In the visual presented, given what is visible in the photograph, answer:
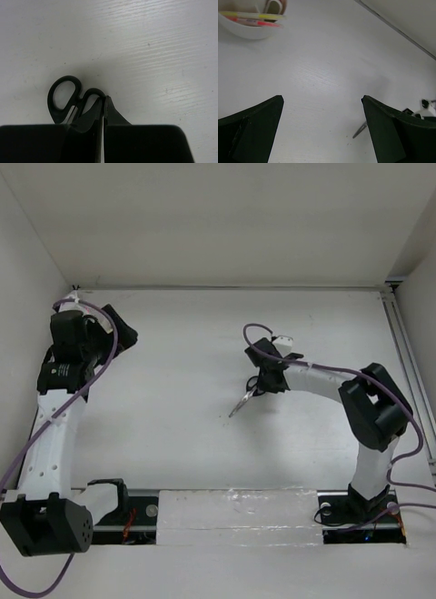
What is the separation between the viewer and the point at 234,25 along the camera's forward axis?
0.248 meters

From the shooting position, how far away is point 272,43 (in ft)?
1.160

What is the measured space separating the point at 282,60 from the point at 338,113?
0.780ft

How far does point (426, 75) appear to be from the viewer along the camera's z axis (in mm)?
712

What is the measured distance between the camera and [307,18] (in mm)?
405

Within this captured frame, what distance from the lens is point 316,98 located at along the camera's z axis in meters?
0.404

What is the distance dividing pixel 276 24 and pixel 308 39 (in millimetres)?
143

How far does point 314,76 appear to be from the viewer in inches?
15.94

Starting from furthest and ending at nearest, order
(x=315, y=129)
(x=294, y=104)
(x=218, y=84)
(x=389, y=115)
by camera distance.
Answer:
(x=315, y=129)
(x=294, y=104)
(x=218, y=84)
(x=389, y=115)

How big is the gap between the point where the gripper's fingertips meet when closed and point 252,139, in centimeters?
7.8

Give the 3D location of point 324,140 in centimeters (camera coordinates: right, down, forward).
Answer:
(-1.2, 17.8, 40.9)

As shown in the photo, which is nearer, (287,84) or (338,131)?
(287,84)

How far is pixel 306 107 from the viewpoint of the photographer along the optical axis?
388mm

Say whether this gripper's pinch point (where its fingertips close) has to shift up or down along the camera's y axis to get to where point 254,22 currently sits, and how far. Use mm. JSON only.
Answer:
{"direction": "up", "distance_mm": 137}

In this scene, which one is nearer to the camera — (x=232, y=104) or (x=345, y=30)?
(x=232, y=104)

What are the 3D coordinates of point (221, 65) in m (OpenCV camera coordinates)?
(-0.243, -0.041, 0.300)

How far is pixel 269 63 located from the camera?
0.348m

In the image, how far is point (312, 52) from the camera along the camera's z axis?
0.407 m

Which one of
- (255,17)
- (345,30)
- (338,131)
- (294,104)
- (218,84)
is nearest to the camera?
(255,17)

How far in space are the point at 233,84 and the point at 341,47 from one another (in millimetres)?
332

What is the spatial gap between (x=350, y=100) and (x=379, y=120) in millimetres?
364

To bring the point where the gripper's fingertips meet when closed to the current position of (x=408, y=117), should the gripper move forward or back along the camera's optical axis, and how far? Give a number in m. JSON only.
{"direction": "back", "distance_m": 0.065}

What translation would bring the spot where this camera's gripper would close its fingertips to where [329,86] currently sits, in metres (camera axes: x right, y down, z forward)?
(0.012, -0.007, 0.279)

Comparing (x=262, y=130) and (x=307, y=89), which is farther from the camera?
(x=307, y=89)

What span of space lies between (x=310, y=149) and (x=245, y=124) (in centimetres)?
34.7

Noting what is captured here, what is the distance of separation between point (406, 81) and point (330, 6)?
0.469 meters

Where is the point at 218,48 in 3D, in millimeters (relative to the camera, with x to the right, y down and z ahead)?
(-247, -79, 299)
